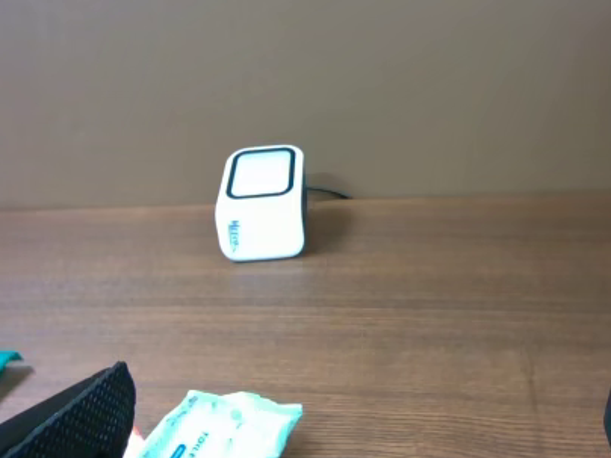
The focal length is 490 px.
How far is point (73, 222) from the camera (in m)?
0.650
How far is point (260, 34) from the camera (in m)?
0.564
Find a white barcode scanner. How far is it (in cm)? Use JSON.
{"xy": [262, 200], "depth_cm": 50.8}
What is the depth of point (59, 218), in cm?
66.4
